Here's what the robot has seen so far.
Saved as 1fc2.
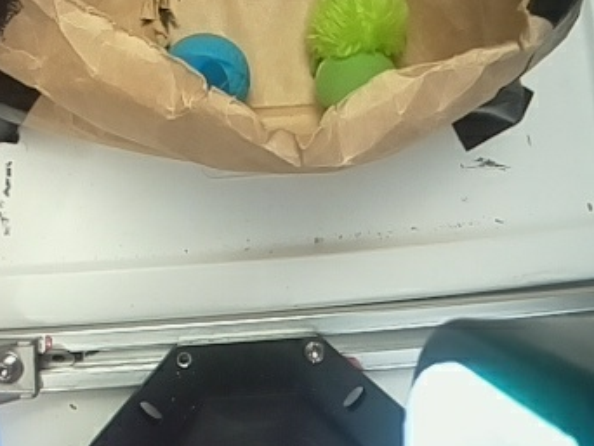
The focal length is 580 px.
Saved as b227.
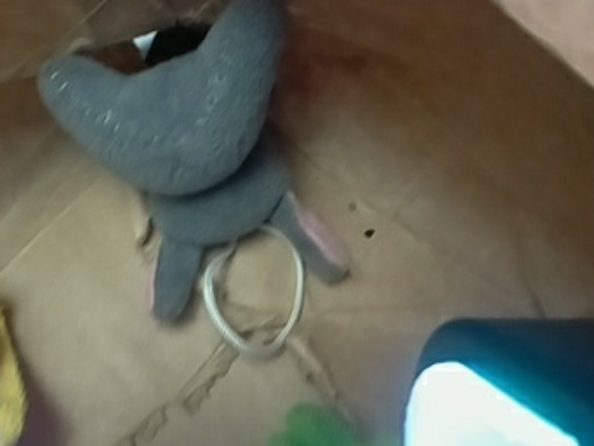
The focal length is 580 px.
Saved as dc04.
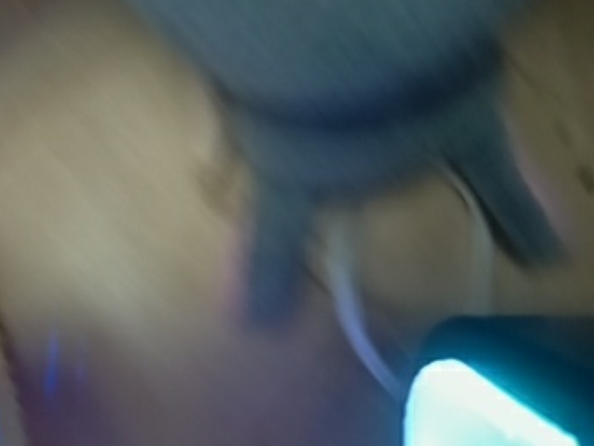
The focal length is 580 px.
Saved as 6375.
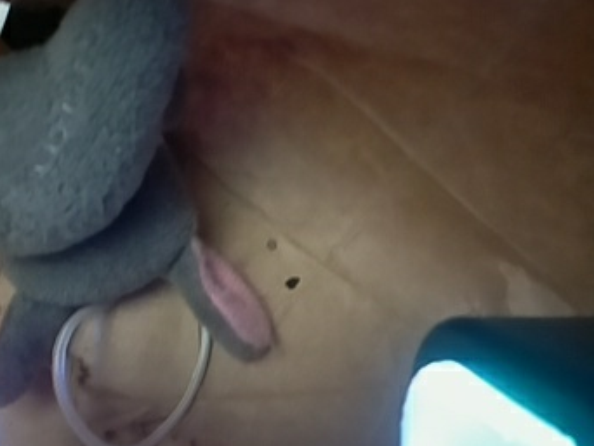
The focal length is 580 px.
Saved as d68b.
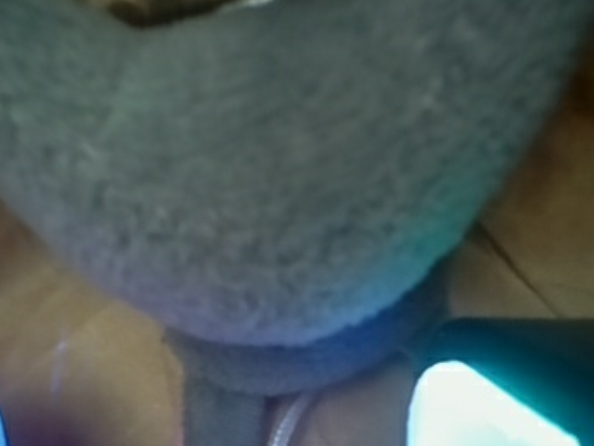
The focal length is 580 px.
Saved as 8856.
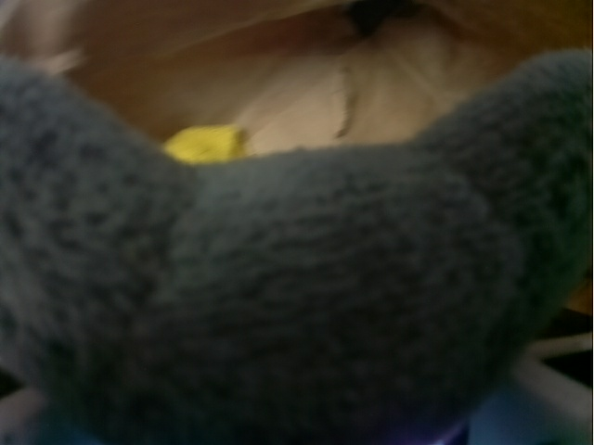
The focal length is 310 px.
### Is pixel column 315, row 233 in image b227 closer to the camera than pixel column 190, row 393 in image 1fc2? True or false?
True.

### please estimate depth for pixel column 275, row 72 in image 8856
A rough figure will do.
142 millimetres.

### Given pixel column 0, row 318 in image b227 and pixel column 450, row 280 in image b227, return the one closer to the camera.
Pixel column 0, row 318 in image b227.

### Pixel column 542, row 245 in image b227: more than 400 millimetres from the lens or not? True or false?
False.

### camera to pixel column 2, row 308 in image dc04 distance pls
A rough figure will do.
90 millimetres.

